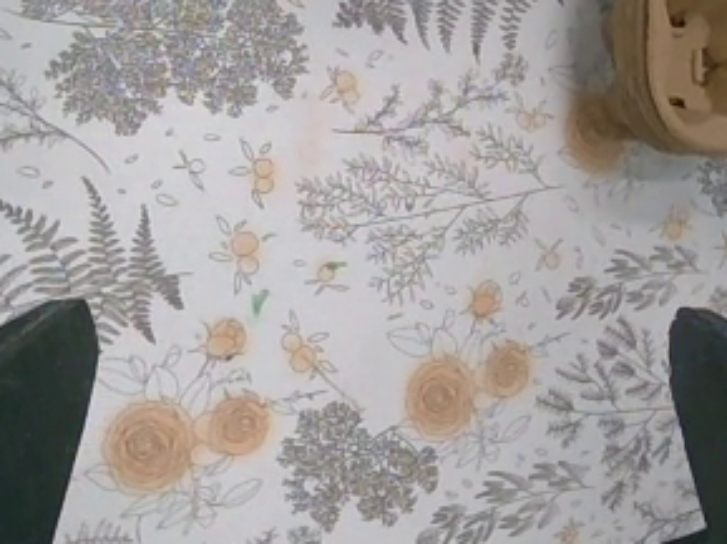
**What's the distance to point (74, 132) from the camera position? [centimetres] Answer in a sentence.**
The camera is separated from point (74, 132) by 42.6 centimetres.

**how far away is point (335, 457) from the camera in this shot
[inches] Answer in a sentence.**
Point (335, 457) lies at roughly 18.8 inches from the camera.

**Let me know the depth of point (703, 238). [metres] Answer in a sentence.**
The camera is separated from point (703, 238) by 0.581 metres.

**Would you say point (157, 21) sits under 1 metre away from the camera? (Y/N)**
Y.

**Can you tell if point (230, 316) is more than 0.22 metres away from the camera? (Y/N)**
Y.

